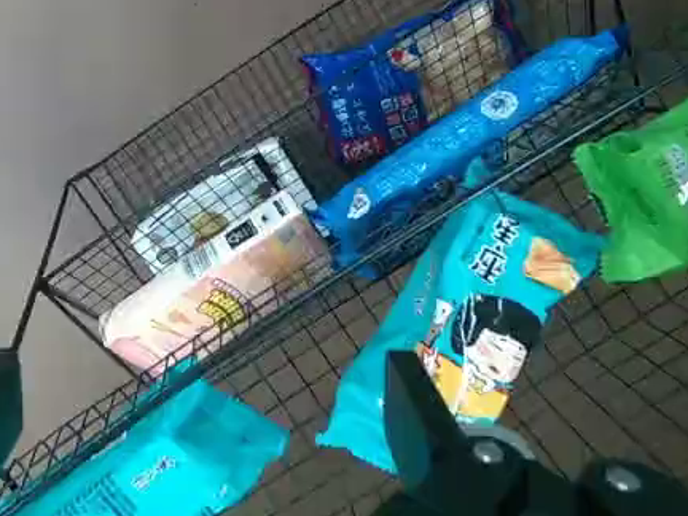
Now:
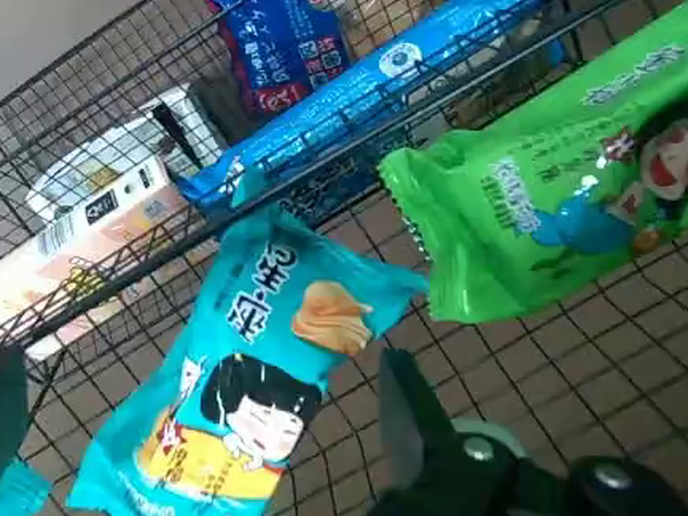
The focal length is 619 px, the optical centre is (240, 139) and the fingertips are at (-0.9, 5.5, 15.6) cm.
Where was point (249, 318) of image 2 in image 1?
[491, 264]
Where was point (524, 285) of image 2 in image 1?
[683, 244]
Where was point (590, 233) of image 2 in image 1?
out of view
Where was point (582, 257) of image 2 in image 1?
out of view
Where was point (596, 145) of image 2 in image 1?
out of view
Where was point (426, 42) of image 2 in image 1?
[519, 89]
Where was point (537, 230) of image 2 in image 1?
out of view
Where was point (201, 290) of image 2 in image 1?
[448, 247]
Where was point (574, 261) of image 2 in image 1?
out of view
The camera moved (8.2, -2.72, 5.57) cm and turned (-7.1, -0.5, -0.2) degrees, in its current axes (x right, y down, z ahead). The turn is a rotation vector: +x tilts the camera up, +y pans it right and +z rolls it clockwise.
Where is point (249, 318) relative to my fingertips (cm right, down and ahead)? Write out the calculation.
Match in image 1: (491, 264)
Lens distortion: small
Corrected for the turn = (491, 264) rotated by (7.1, 0.5, 0.2) degrees = (493, 187)
Parallax in x = 493 − 249 = 244 px
Pixels from centre = 493 − 240 = 253 px
Depth = (focal length × move right − pixels from centre × move ahead) / parallax = (619 × 8.2 − 253 × 5.57) / 244 = (5075.8 − 1409.21) / 244 = 3666.59 / 244 = 15.0 cm
Right of the camera = (x − centre x) × depth / focal length = (249 − 240) × 15.0 / 619 = 0.2 cm
Down from the camera = (y − centre y) × depth / focal length = (318 − 139) × 15.0 / 619 = 4.3 cm
From the fingertips = (right, down, depth) − fingertips = (0.2, 4.3, 15.0) − (-0.9, 5.5, 15.6) = (1.1, -1.2, -0.6) cm
Between the fingers? maybe
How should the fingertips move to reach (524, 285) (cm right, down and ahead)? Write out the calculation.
Match in image 1: (683, 244)
Lens distortion: small
Corrected for the turn = (683, 244) rotated by (7.1, 0.5, 0.2) degrees = (685, 168)
Parallax in x = 685 − 524 = 161 px
Pixels from centre = 685 − 240 = 445 px
Depth = (focal length × move right − pixels from centre × move ahead) / parallax = (619 × 8.2 − 445 × 5.57) / 161 = (5075.8 − 2478.65) / 161 = 2597.15 / 161 = 16.1 cm
Right of the camera = (x − centre x) × depth / focal length = (524 − 240) × 16.1 / 619 = 7.4 cm
Down from the camera = (y − centre y) × depth / focal length = (285 − 139) × 16.1 / 619 = 3.8 cm
From the fingertips = (right, down, depth) − fingertips = (7.4, 3.8, 16.1) − (-0.9, 5.5, 15.6) = (8.3, -1.7, 0.5) cm
Between the fingers? no
